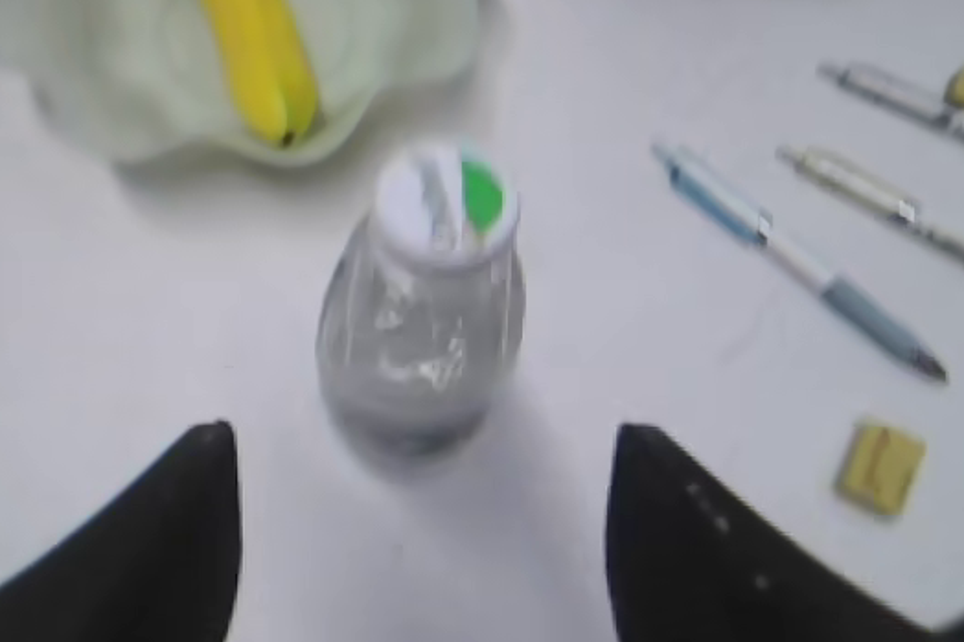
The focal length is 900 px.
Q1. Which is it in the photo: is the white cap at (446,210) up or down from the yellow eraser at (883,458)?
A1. up

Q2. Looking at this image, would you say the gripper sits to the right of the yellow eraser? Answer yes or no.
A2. No.

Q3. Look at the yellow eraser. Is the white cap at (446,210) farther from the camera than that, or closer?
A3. closer

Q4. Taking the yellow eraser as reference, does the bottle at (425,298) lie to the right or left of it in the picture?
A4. left

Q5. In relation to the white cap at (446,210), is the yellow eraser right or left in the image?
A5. right

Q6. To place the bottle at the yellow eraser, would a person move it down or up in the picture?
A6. down

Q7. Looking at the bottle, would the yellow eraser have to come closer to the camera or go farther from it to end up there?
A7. closer

